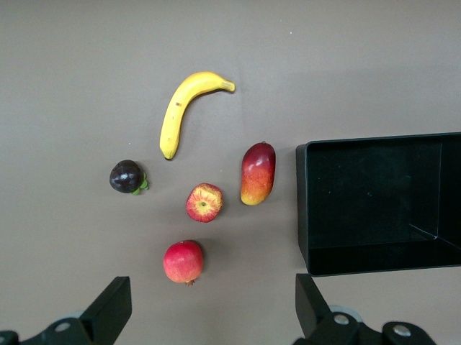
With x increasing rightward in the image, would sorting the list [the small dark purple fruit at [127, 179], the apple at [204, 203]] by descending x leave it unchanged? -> no
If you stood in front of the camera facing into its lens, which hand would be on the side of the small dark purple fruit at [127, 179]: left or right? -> right
